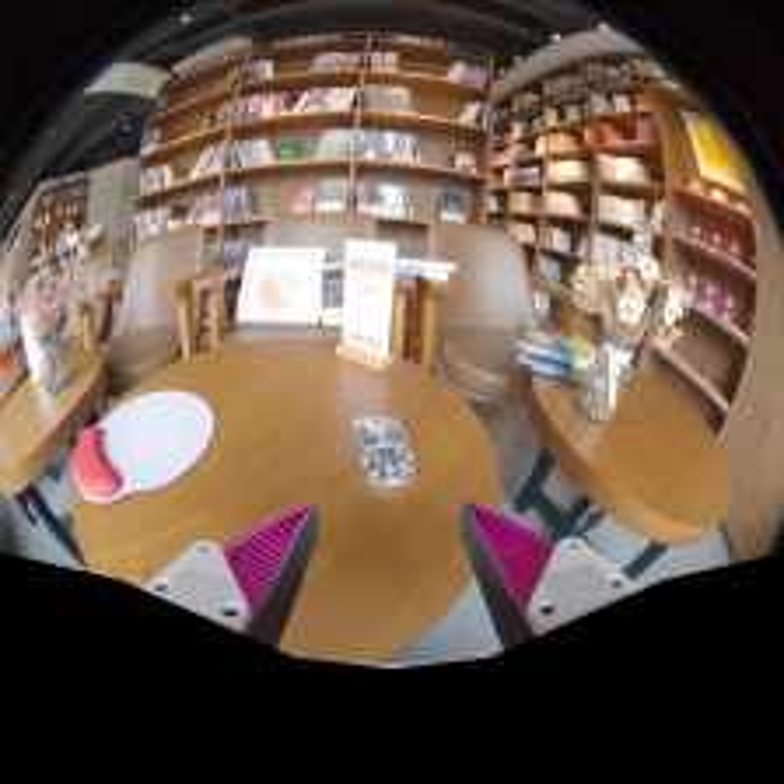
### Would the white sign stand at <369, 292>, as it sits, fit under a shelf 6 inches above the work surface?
no

